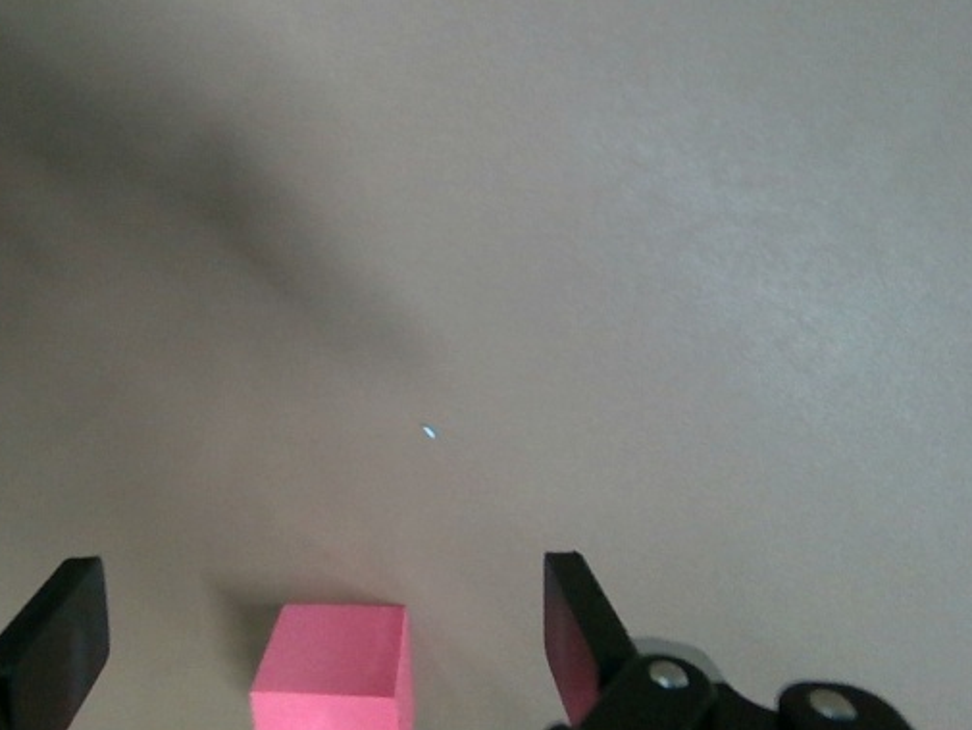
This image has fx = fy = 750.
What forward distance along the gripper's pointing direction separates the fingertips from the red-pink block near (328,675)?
About 12.2 cm.
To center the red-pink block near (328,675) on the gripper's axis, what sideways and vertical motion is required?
0.7 cm to the left and 10.9 cm down.
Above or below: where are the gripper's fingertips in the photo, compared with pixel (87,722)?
Above.
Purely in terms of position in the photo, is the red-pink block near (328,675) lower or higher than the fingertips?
Lower.
